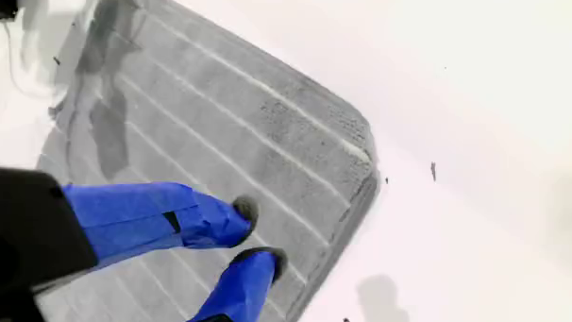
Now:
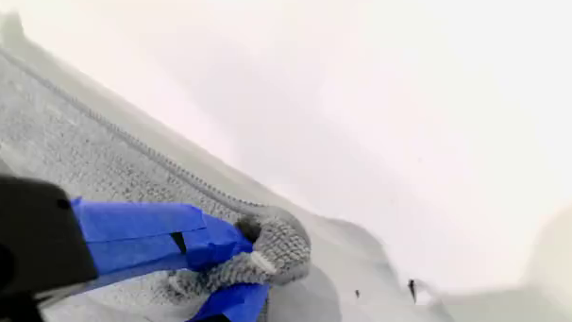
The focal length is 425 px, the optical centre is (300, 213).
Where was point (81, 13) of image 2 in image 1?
[239, 3]
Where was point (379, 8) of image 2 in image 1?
out of view
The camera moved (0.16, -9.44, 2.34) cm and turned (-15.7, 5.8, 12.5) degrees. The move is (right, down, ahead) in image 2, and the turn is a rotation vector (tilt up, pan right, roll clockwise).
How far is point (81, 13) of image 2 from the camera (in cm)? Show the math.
Match in image 1: (239, 3)
Lens distortion: small
Corrected for the turn = (239, 3) rotated by (15.7, -5.8, -12.5) degrees = (108, -148)
Disparity in y = -148 − 13 = -161 px
Pixels from centre = -148 − 213 = -361 px
Depth = (focal length × move down − pixels from centre × move ahead) / disparity = (425 × (-9.44) − (-361) × 2.34) / (-161) = (-4012 − (-844.74)) / (-161) = -3167.26 / (-161) = 19.7 cm
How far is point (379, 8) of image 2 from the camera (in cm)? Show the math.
Match in image 1: out of view, so can't triangulate
Depth ≈ 13.2 cm
